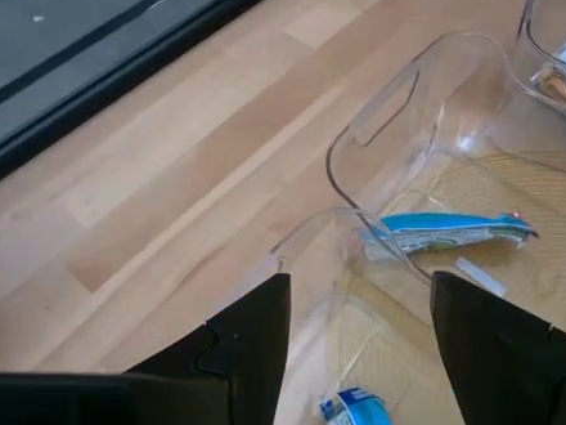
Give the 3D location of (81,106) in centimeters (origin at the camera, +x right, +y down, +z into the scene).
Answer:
(-18.7, -9.9, 40.1)

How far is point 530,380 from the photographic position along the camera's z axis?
0.06 meters

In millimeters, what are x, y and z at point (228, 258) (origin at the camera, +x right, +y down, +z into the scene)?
(-42, 36, 331)

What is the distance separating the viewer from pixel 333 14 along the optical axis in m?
0.47

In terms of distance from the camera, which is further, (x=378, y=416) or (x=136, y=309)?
(x=136, y=309)

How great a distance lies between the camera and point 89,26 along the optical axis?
1.89 meters

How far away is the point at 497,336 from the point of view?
0.07 metres

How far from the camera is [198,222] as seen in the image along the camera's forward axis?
1.144ft

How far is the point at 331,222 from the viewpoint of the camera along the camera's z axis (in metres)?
0.34

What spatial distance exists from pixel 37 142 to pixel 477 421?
0.42m

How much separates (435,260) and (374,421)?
0.423 feet

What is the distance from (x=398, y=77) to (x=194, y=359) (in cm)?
25.2

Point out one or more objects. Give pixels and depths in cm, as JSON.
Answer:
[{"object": "blue-and-white bar", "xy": [448, 233], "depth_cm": 29.4}]

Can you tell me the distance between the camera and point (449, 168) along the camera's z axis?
0.36m

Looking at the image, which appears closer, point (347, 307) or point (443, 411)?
point (443, 411)

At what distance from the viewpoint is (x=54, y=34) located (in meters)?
1.88

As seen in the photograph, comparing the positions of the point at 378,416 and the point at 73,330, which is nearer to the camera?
the point at 378,416

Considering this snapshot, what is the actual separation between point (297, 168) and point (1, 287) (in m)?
0.25
